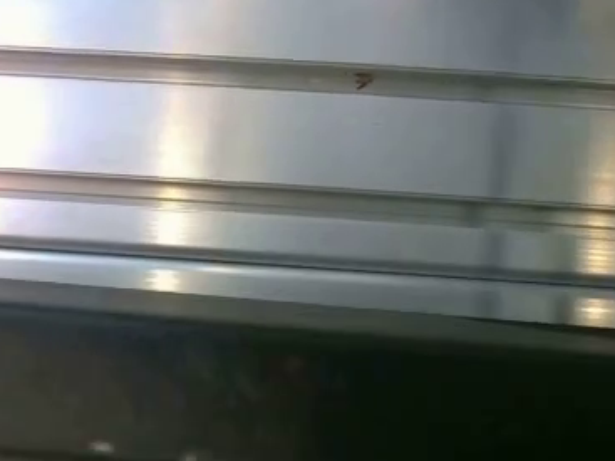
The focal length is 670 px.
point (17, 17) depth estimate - 217 millimetres
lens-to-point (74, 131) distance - 217 millimetres
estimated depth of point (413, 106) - 217 millimetres
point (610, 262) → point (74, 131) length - 178 millimetres
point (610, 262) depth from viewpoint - 213 millimetres
